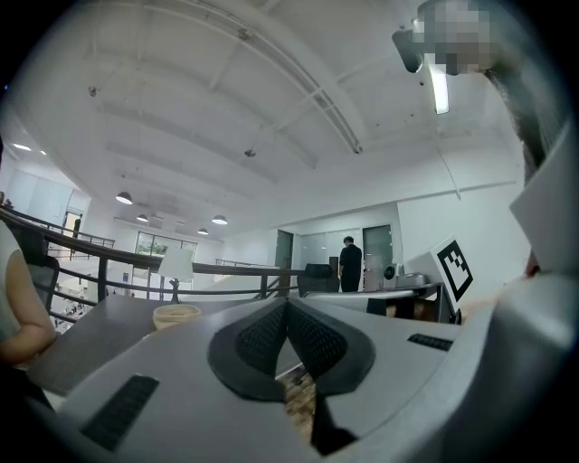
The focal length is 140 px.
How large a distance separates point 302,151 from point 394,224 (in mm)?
2939

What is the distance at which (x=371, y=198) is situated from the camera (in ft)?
7.156

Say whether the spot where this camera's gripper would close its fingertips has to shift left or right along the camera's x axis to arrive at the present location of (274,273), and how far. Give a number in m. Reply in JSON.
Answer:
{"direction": "left", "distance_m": 0.165}

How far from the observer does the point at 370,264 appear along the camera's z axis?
3.326 m

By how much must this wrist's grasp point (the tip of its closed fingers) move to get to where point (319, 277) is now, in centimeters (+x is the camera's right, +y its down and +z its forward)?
(33.1, 44.7, 135.3)

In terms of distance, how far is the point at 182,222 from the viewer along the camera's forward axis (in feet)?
17.325

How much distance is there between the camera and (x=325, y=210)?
274.8 centimetres

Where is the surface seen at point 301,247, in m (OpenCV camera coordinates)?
(0.430, 0.523, 4.724)

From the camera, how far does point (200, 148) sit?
2453mm

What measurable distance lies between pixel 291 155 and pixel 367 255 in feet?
10.477

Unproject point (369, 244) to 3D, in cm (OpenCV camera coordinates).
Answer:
(220.8, 33.8, 345.3)

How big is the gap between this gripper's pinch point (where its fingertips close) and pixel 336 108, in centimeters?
247.0

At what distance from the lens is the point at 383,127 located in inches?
69.77

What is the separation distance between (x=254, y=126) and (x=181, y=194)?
12.078 ft

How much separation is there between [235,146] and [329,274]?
2.998 metres

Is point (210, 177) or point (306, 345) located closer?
point (306, 345)

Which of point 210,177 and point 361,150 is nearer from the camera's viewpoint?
point 361,150

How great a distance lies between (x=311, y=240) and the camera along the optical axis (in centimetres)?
453.2

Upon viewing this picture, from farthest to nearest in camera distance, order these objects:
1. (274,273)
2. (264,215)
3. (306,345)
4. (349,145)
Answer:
(264,215), (349,145), (274,273), (306,345)

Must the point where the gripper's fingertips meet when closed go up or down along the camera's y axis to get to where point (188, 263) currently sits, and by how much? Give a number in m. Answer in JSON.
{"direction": "down", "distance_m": 0.128}

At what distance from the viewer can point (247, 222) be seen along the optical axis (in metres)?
4.417

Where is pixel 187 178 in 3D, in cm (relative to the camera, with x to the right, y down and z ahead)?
(-296.4, -157.4, 331.4)

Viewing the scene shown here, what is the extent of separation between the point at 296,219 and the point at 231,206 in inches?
117.69

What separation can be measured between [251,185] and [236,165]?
34.07 inches

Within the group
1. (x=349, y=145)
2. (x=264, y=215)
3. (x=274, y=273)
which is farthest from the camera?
(x=264, y=215)

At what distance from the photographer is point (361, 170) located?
7.720 feet

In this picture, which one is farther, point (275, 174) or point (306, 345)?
point (275, 174)
